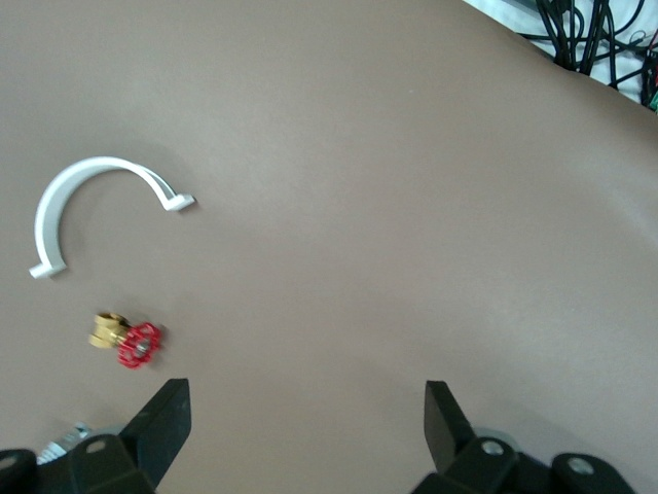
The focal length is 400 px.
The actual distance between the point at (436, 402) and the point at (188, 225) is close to 390 mm.
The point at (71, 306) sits 468 mm from the camera.
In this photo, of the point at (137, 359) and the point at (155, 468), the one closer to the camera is the point at (155, 468).
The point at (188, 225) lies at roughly 457 mm from the camera.
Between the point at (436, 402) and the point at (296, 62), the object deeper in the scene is the point at (296, 62).
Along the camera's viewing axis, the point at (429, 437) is 143 mm out.
